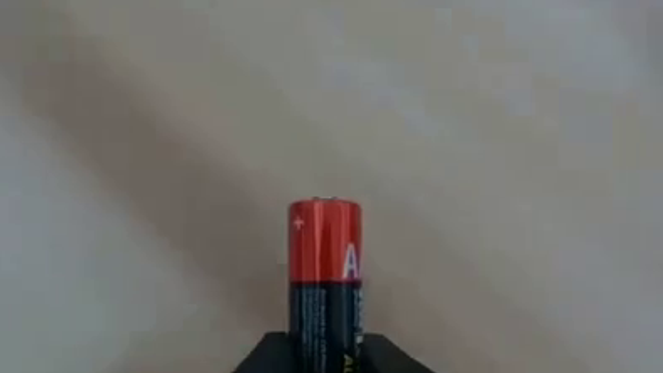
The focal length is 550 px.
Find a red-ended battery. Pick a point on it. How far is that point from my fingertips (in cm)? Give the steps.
Where the fingertips would meet: pixel (319, 354), depth ≈ 10.9 cm
Red-ended battery: pixel (324, 217), depth ≈ 10.0 cm
Ahead = object depth − fingertip depth = 10.0 − 10.9 = -0.9 cm
Right of the fingertips ≈ 0.0 cm
Down from the fingertips ≈ -2.7 cm
Straight-line distance = √(ahead² + right² + down²) = √((-0.9)² + 0.0² + (-2.7)²) = 2.8 cm
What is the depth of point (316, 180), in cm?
15.5
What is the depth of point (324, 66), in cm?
15.8
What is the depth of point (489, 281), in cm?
15.0
